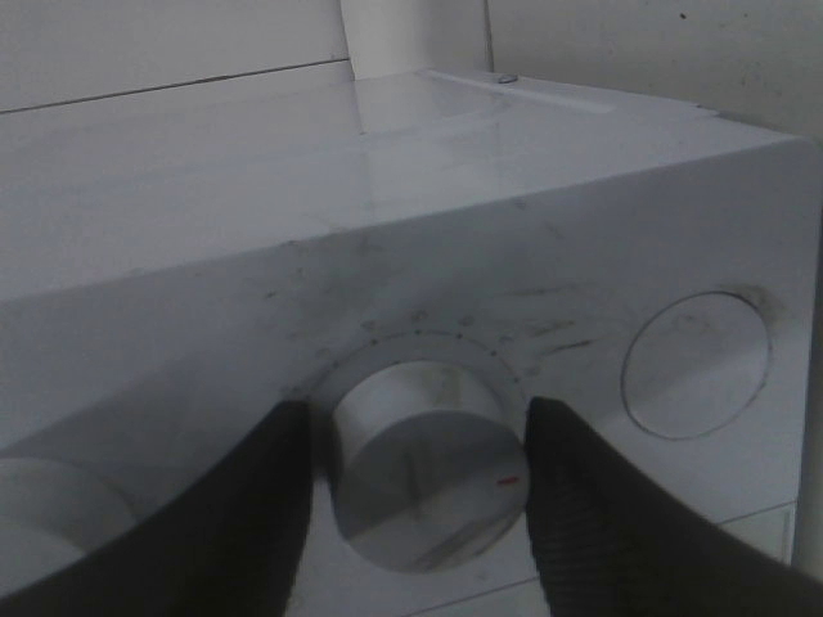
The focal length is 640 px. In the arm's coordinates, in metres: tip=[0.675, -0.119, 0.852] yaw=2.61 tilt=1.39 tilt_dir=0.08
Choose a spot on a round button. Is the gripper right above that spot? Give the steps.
Round button: pixel (695, 368)
Going straight down, the gripper lands at: (412, 450)
Gap right in the picture: about -0.008 m, after correcting for the viewing angle (in raw pixels, the point is right of the landing spot)
Gap up in the picture: about -0.007 m, after correcting for the viewing angle (in raw pixels, the point is above the landing spot)
Picture right, in the arm's axes = (cos(yaw), sin(yaw)) = (cos(2.61), sin(2.61)) = (-0.862, 0.507)
Picture up, in the arm's axes = (-sin(yaw), cos(yaw)) = (-0.507, -0.862)
Move = gap right * picture right + gap up * picture up = -0.008 * (-0.862, 0.507) + (-0.007) * (-0.507, -0.862) = (0.010, 0.002) m
Goal = tip + move = (0.675, -0.119) + (0.010, 0.002) = (0.685, -0.117) m
Distance to move = sqrt(0.010^2 + 0.002^2) = 0.010 m
Lined up (within 0.02 m)? 0.010 < 0.02, so yes
